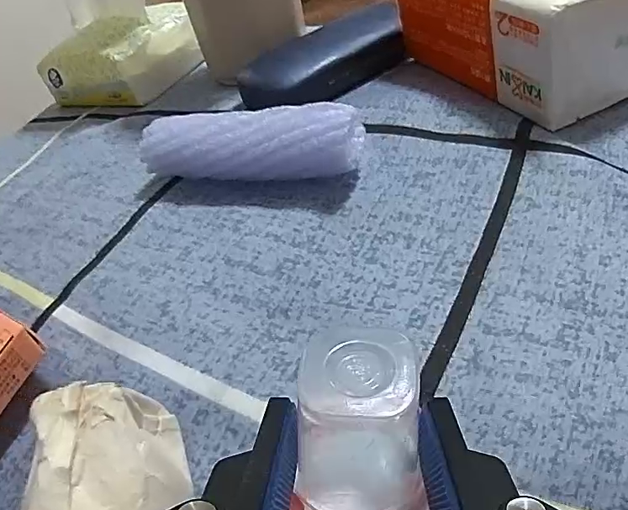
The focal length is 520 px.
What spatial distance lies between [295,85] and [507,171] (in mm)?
130

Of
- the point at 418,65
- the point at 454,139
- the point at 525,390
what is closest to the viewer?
the point at 525,390

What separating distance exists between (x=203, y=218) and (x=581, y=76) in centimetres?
19.0

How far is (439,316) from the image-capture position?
16.4 cm

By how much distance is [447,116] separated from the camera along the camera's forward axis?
0.823ft

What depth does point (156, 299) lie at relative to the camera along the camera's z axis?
0.651ft

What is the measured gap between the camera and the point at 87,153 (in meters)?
0.318

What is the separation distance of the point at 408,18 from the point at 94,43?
234 mm

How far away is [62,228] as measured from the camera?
0.843 feet

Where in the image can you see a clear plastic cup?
(358, 427)

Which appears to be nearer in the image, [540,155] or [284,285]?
[284,285]

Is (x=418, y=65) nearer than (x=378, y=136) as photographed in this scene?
No

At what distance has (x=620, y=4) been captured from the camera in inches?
7.72

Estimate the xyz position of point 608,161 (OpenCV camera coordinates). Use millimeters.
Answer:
(132, -44, 205)

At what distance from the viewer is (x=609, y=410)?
123 mm

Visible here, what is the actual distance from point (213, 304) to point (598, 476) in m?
0.141

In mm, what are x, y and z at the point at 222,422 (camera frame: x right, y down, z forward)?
(-29, 51, 152)

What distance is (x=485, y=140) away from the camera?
0.229 metres
